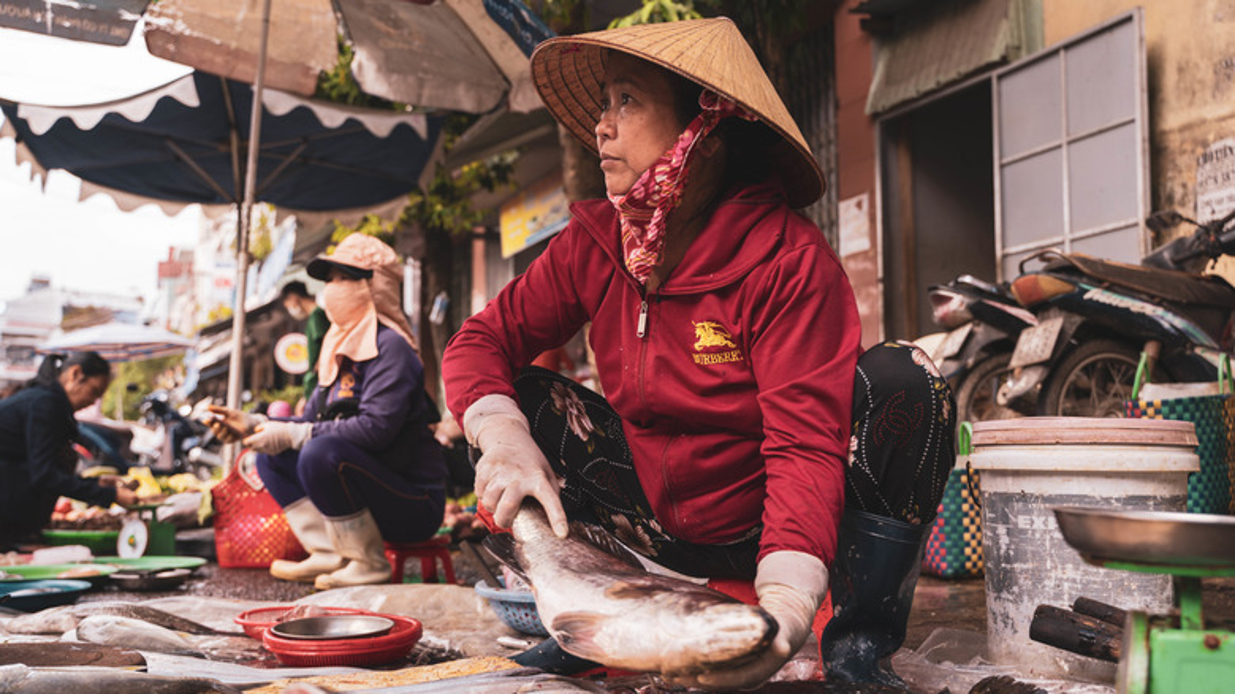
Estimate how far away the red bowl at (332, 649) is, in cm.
231.1
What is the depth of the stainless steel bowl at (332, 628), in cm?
250.2
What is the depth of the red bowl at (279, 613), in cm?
271.1
